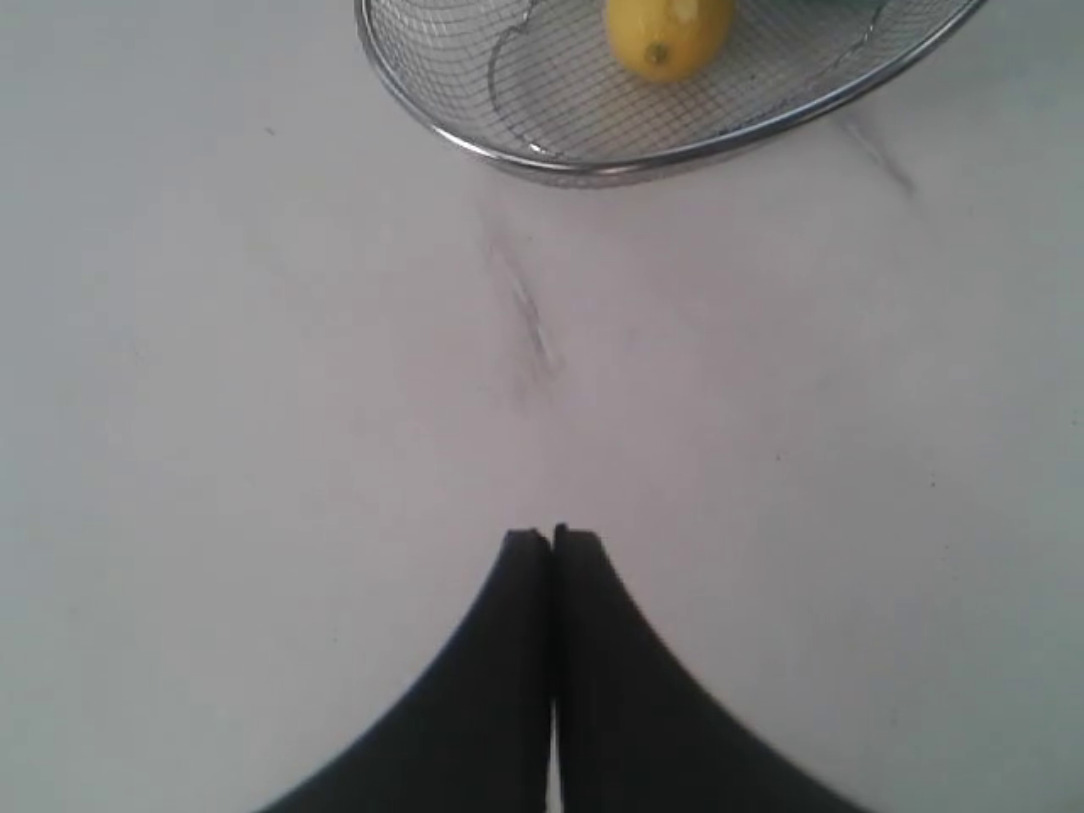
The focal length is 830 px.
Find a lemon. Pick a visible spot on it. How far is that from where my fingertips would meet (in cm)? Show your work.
Where the fingertips would meet: at (551, 591), depth ~ 12.0 cm
Lemon: at (669, 34), depth ~ 35.5 cm
Ahead = object depth - fingertip depth = 35.5 - 12.0 = 23.5 cm
Right of the fingertips ~ 5.3 cm
Down from the fingertips ~ -17.3 cm
Straight-line distance = sqrt(ahead**2 + right**2 + down**2) = sqrt(23.5**2 + 5.3**2 + (-17.3)**2) = 29.7 cm
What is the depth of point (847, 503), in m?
0.317
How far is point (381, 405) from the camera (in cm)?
34.3
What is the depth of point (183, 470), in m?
0.334
